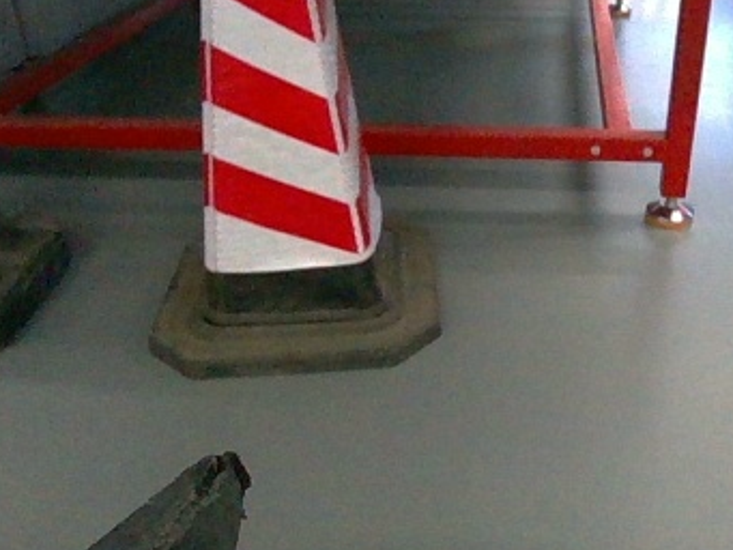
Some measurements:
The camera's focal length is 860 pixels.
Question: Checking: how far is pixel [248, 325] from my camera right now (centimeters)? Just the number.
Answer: 112.4

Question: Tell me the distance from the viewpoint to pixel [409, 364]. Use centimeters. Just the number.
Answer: 107.8

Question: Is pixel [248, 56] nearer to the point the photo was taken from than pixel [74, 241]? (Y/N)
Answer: Y

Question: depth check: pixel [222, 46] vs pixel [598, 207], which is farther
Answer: pixel [598, 207]

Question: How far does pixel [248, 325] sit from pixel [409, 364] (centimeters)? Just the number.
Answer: 21.1

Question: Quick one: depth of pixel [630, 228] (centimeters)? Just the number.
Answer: 133.9

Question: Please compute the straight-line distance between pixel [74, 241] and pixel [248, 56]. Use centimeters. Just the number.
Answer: 57.9

